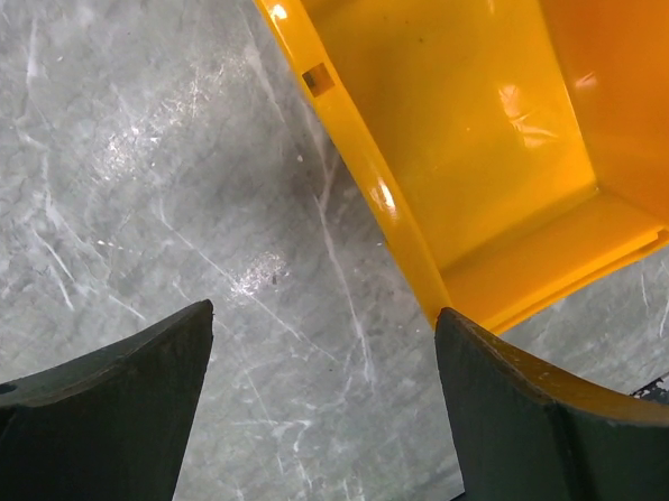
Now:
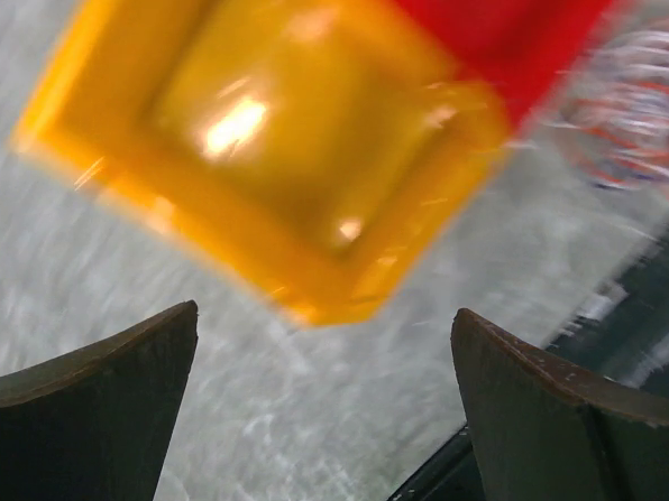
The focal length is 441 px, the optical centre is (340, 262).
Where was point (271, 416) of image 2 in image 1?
[309, 422]
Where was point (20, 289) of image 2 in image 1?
[50, 196]
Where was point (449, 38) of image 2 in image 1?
hidden
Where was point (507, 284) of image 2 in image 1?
[606, 335]
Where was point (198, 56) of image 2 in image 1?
out of view
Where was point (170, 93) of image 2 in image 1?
[350, 5]
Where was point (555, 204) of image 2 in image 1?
out of view
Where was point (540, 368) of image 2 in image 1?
on the gripper
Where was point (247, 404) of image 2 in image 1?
[288, 403]
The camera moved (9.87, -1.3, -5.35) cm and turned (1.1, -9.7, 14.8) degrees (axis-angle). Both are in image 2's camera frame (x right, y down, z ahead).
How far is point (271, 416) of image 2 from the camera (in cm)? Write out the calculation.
Match in image 1: (309, 422)
Lens distortion: small
Without the rotation = (309, 422) rotated by (-1.1, 9.7, -14.8) degrees = (427, 426)
Shift in x = 427 - 271 = 156 px
Pixels from centre = 427 - 340 = 87 px
Depth = (focal length · move right - pixels from centre · move ahead) / shift = (441 · 9.87 - 87 · (-5.35)) / 156 = (4352.67 - (-465.45)) / 156 = 4818.12 / 156 = 30.9 cm
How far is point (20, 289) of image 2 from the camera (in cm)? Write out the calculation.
Match in image 1: (50, 196)
Lens distortion: small
Without the rotation = (50, 196) rotated by (-1.1, 9.7, -14.8) degrees = (141, 270)
Shift in x = 141 - 20 = 121 px
Pixels from centre = 141 - 340 = -199 px
Depth = (focal length · move right - pixels from centre · move ahead) / shift = (441 · 9.87 - (-199) · (-5.35)) / 121 = (4352.67 - 1064.65) / 121 = 3288.02 / 121 = 27.2 cm
